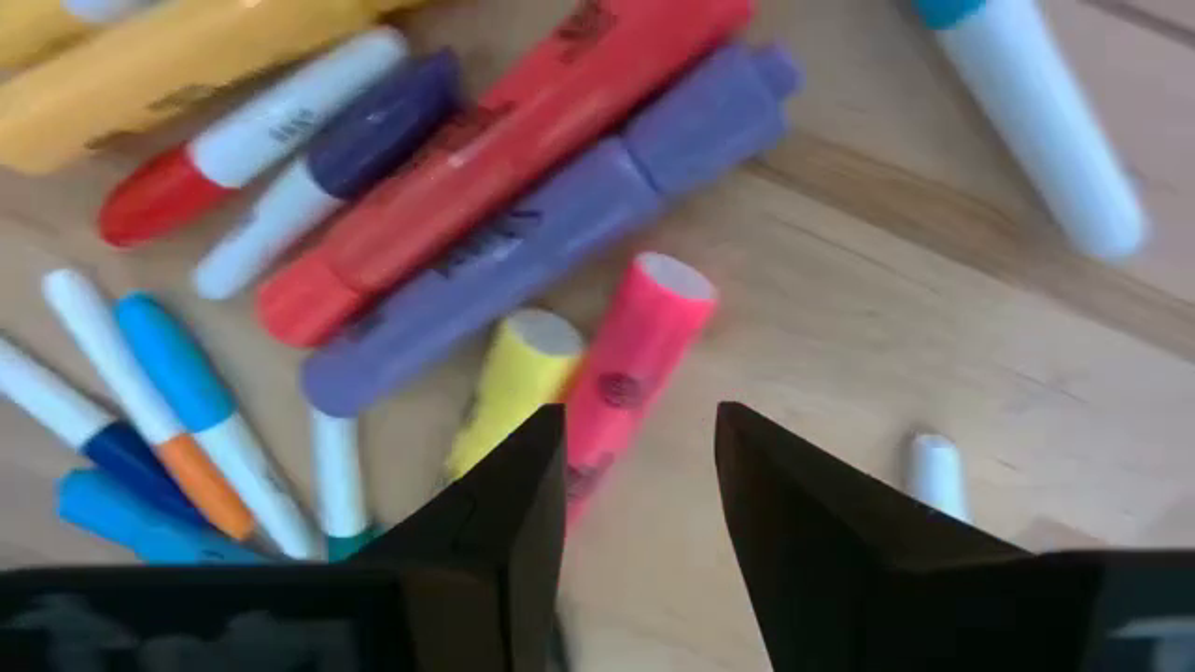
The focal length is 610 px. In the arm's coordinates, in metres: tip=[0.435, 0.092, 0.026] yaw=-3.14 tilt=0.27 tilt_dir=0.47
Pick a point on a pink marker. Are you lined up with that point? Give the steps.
Pink marker: pixel (665, 299)
Spot straight below the gripper: (664, 389)
Offset right in the image ≈ -0.001 m
Offset up in the image ≈ 0.020 m
Image right, in the arm's axes = (cos(yaw), sin(yaw)) = (cos(-3.14), sin(-3.14)) = (-1.000, -0.002)
Image up, in the arm's axes = (-sin(yaw), cos(yaw)) = (0.002, -1.000)
Move = offset right * image right + offset up * image up = -0.001 * (-1.000, -0.002) + 0.020 * (0.002, -1.000) = (0.001, -0.020) m
New position = tip + move = (0.435, 0.092) + (0.001, -0.020) = (0.436, 0.072) m
Distance to move = sqrt(0.001^2 + (-0.020)^2) = 0.02002 m
Lined up (within 0.02 m)? 0.02002 >= 0.02, so no
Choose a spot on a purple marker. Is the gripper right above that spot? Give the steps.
Purple marker: pixel (716, 120)
Spot straight below the gripper: (664, 389)
Offset right in the image ≈ 0.005 m
Offset up in the image ≈ 0.052 m
Image right, in the arm's axes = (cos(yaw), sin(yaw)) = (cos(-3.14), sin(-3.14)) = (-1.000, -0.002)
Image up, in the arm's axes = (-sin(yaw), cos(yaw)) = (0.002, -1.000)
Move = offset right * image right + offset up * image up = 0.005 * (-1.000, -0.002) + 0.052 * (0.002, -1.000) = (-0.005, -0.052) m
New position = tip + move = (0.435, 0.092) + (-0.005, -0.052) = (0.430, 0.040) m
Distance to move = sqrt((-0.005)^2 + (-0.052)^2) = 0.052 m
Lined up (within 0.02 m)? 0.052 >= 0.02, so no
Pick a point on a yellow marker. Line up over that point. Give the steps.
Yellow marker: pixel (536, 348)
Spot straight below the gripper: (664, 389)
Offset right in the image ≈ -0.026 m
Offset up in the image ≈ 0.007 m
Image right, in the arm's axes = (cos(yaw), sin(yaw)) = (cos(-3.14), sin(-3.14)) = (-1.000, -0.002)
Image up, in the arm's axes = (-sin(yaw), cos(yaw)) = (0.002, -1.000)
Move = offset right * image right + offset up * image up = -0.026 * (-1.000, -0.002) + 0.007 * (0.002, -1.000) = (0.026, -0.007) m
New position = tip + move = (0.435, 0.092) + (0.026, -0.007) = (0.461, 0.085) m
Distance to move = sqrt(0.026^2 + (-0.007)^2) = 0.027 m
Already lined up (within 0.02 m)? 0.027 >= 0.02, so no
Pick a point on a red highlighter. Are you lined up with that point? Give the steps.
Red highlighter: pixel (624, 45)
Spot straight below the gripper: (664, 389)
Offset right in the image ≈ -0.010 m
Offset up in the image ≈ 0.063 m
Image right, in the arm's axes = (cos(yaw), sin(yaw)) = (cos(-3.14), sin(-3.14)) = (-1.000, -0.002)
Image up, in the arm's axes = (-sin(yaw), cos(yaw)) = (0.002, -1.000)
Move = offset right * image right + offset up * image up = -0.010 * (-1.000, -0.002) + 0.063 * (0.002, -1.000) = (0.010, -0.063) m
New position = tip + move = (0.435, 0.092) + (0.010, -0.063) = (0.445, 0.029) m
Distance to move = sqrt(0.010^2 + (-0.063)^2) = 0.064 m
Lined up (within 0.02 m)? 0.064 >= 0.02, so no
